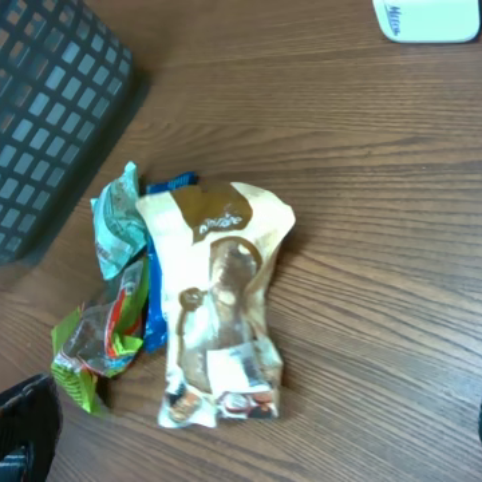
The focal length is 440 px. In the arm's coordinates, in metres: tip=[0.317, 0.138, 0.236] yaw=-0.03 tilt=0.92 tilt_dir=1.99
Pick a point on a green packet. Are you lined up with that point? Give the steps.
Green packet: at (98, 336)
Going straight down, the gripper lands at: (450, 404)
Error right in the picture ≈ -0.311 m
Error up in the picture ≈ 0.063 m
Picture right, in the arm's axes = (cos(yaw), sin(yaw)) = (cos(-0.03), sin(-0.03)) = (1.000, -0.030)
Picture up, in the arm's axes = (-sin(yaw), cos(yaw)) = (0.030, 1.000)
Move = error right · picture right + error up · picture up = -0.311 · (1.000, -0.030) + 0.063 · (0.030, 1.000) = (-0.309, 0.072) m
Goal = tip + move = (0.317, 0.138) + (-0.309, 0.072) = (0.008, 0.210) m
Length of the move = √((-0.309)² + 0.072²) = 0.317 m
Lined up (within 0.02 m)? 0.317 ≥ 0.02, so no
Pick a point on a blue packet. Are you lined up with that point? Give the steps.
Blue packet: at (157, 323)
Going straight down, the gripper lands at: (450, 404)
Error right in the picture ≈ -0.247 m
Error up in the picture ≈ 0.073 m
Picture right, in the arm's axes = (cos(yaw), sin(yaw)) = (cos(-0.03), sin(-0.03)) = (1.000, -0.030)
Picture up, in the arm's axes = (-sin(yaw), cos(yaw)) = (0.030, 1.000)
Move = error right · picture right + error up · picture up = -0.247 · (1.000, -0.030) + 0.073 · (0.030, 1.000) = (-0.245, 0.080) m
Goal = tip + move = (0.317, 0.138) + (-0.245, 0.080) = (0.072, 0.218) m
Length of the move = √((-0.245)² + 0.080²) = 0.258 m
Lined up (within 0.02 m)? 0.258 ≥ 0.02, so no
